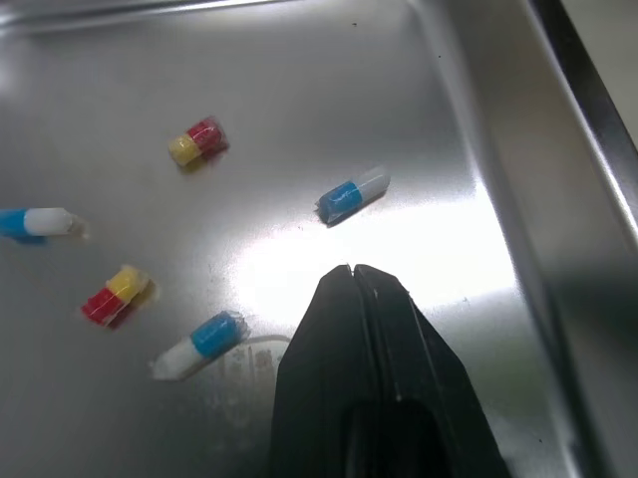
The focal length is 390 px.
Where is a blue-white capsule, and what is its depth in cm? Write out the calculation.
Location: (357, 191)
Endpoints: (319, 214), (388, 173)
Size in pixels = sqrt((388 - 319)**2 + (214 - 173)**2) = 80 px
Real size ~ 2.4 cm
Distance from the camera = focal length * real size / size in pixels = 390 * 2.4 / 80 = 11.7 cm
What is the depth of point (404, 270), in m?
0.109
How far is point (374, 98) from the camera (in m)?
0.130
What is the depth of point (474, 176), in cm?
11.9
